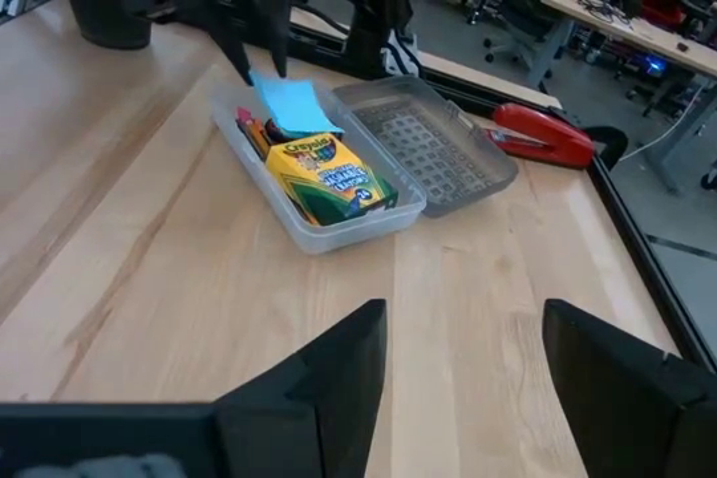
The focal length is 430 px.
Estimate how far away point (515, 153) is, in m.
0.603
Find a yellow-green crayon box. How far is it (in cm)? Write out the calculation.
Pixel: (328, 179)
Edge pixels: (283, 143), (365, 213)
Apparent span = √((365 − 283)² + (213 − 143)²) = 108 px
True span ≈ 9.7 cm
Distance from the camera = focal length × true span ÷ apparent span = 430 × 9.7 ÷ 108 = 38.6 cm
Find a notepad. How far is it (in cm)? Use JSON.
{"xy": [286, 94], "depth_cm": 44.7}
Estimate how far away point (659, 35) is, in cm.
245.2
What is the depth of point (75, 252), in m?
0.287
